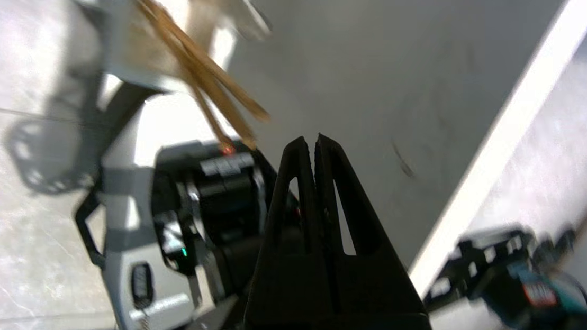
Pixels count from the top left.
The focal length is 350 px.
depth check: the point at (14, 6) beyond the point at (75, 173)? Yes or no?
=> no
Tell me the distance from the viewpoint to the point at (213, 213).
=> 75.0 cm
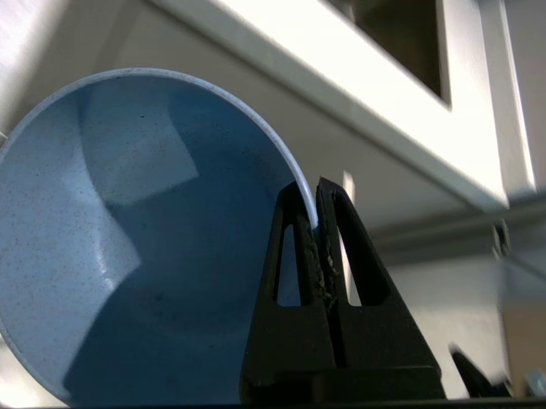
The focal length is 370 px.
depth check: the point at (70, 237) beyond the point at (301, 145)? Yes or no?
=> no
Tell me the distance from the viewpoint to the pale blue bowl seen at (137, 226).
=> 17.5 cm
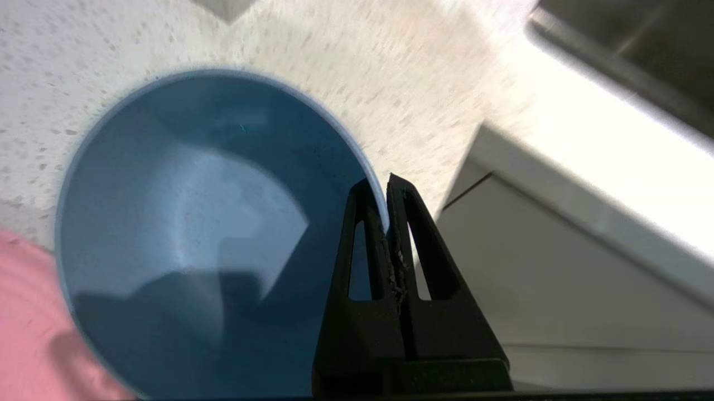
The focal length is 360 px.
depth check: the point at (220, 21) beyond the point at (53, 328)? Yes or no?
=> yes
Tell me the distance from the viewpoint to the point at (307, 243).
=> 16.8 cm
